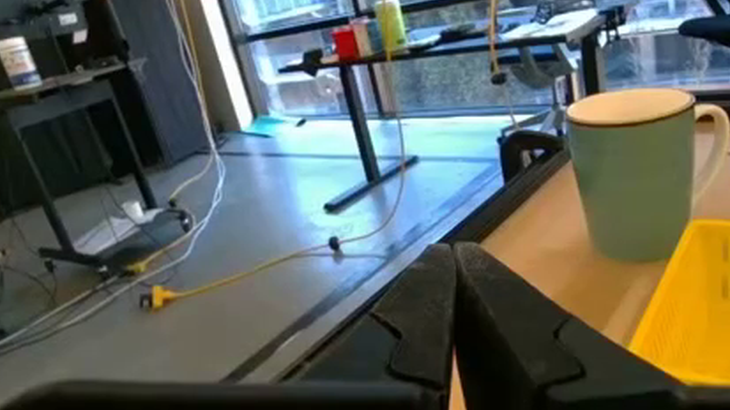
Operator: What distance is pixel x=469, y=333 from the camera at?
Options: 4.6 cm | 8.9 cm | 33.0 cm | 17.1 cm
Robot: 8.9 cm
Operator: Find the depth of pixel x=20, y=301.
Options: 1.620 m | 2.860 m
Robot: 2.860 m
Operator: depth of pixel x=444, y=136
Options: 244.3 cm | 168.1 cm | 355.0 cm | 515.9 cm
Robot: 355.0 cm
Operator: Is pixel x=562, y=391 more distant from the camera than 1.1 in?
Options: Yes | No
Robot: Yes
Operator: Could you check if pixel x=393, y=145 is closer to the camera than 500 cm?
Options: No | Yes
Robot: Yes
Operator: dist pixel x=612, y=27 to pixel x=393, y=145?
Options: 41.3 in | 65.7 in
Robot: 65.7 in
